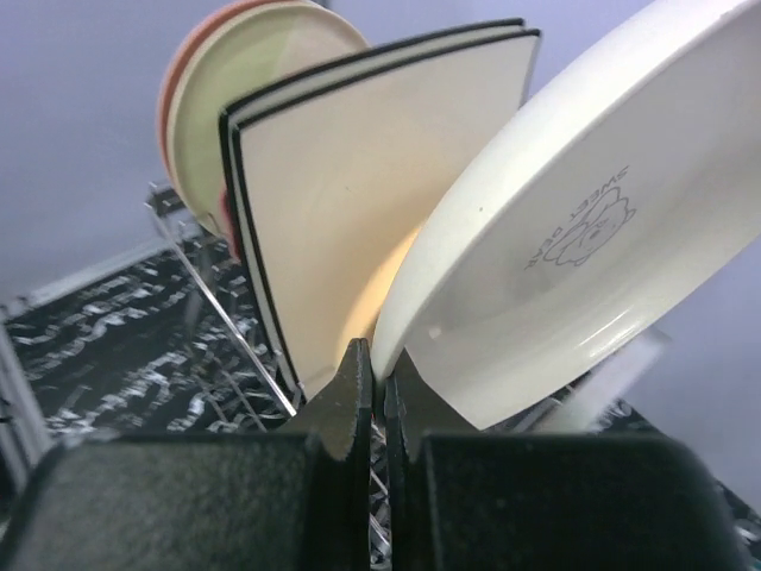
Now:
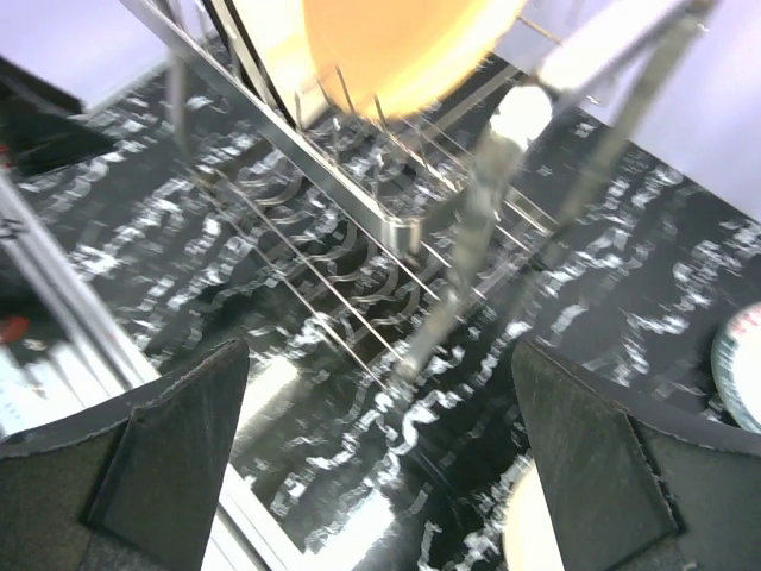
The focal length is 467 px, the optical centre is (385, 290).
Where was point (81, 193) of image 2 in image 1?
[74, 351]
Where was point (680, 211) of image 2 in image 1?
hidden
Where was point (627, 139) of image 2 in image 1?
hidden
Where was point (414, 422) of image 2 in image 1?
out of view
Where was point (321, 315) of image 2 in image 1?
hidden
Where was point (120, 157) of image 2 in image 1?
[120, 321]
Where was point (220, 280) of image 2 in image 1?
hidden
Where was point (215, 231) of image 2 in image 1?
[198, 410]
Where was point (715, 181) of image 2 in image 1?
[660, 422]
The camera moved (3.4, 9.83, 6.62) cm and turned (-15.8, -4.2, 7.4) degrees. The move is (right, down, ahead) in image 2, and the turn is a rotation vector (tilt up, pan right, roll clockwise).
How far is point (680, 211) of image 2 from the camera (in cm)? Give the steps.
Same point in image 1: hidden, so can't triangulate
Depth by eye ~ 63.6 cm
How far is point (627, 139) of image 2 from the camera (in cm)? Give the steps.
Same point in image 1: hidden, so can't triangulate
Depth by eye ~ 38.1 cm
